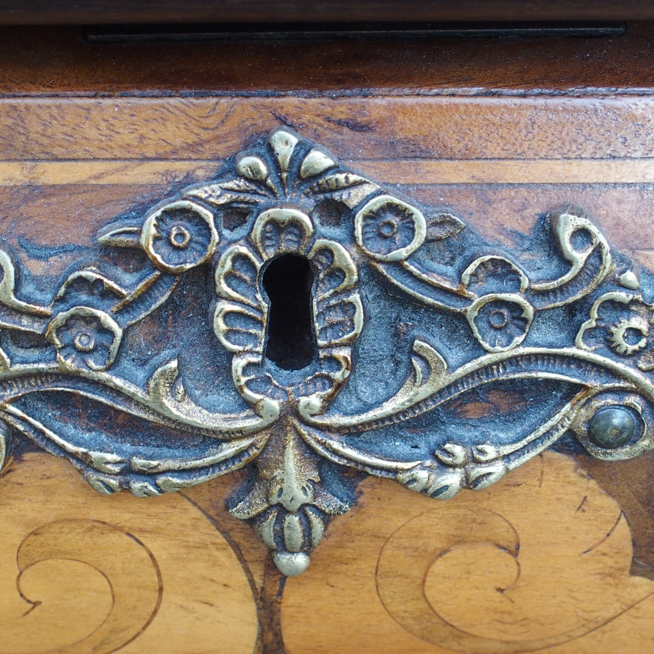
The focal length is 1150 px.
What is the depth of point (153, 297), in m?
0.126
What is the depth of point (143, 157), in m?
0.126
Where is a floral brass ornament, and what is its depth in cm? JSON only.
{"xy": [315, 409], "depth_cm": 12.7}
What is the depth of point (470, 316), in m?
0.125
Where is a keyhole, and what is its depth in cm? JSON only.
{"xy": [290, 312], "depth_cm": 13.6}
